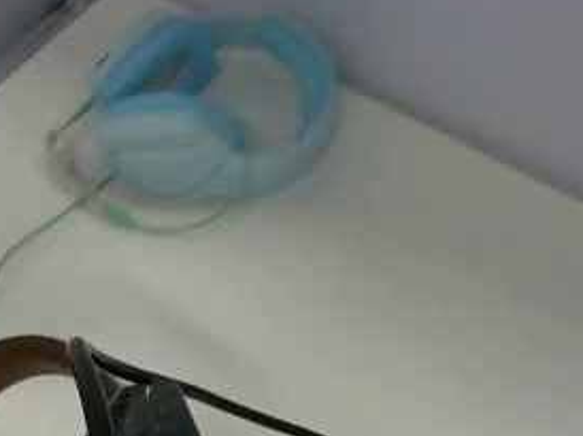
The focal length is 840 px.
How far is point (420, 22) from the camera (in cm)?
64.7
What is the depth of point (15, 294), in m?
0.696
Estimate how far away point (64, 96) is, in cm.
80.6
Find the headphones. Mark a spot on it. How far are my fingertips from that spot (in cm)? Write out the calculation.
Where the fingertips would meet: at (151, 397), depth: about 14.9 cm
Headphones: at (156, 135), depth: about 64.9 cm
Forward = object depth - fingertip depth = 64.9 - 14.9 = 50.0 cm
Right of the fingertips: about -1.3 cm
Down from the fingertips: about -13.8 cm
Distance = sqrt(forward^2 + right^2 + down^2) = sqrt(50.0^2 + (-1.3)^2 + (-13.8)^2) = 51.9 cm
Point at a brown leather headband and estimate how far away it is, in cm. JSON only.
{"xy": [18, 358], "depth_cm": 44.3}
